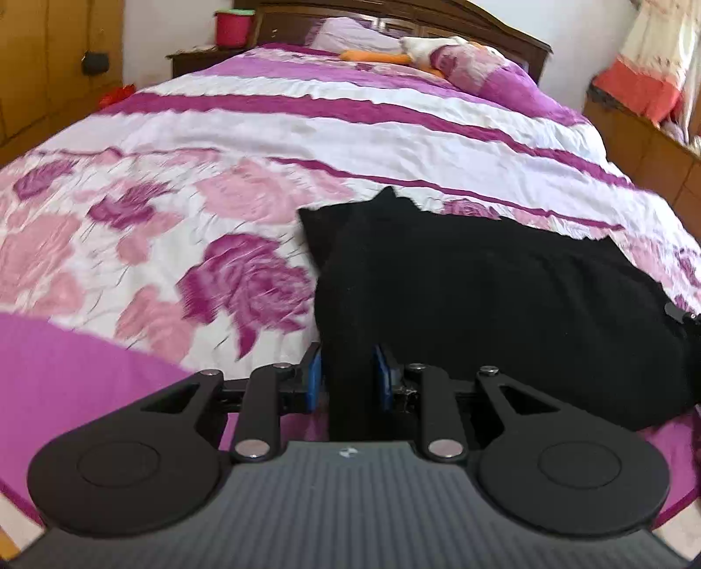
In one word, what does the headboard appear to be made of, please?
Wood
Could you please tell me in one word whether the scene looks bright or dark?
Bright
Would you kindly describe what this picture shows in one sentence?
A two-fingered gripper is at a black piece of fabric lying on a bed with a floral and striped cover.
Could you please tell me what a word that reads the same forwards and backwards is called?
A palindrome
Which is closer to where the photo was taken from, the bed at pixel (262, 145) or the dark wooden headboard at pixel (438, 17)?
Looks like the bed.
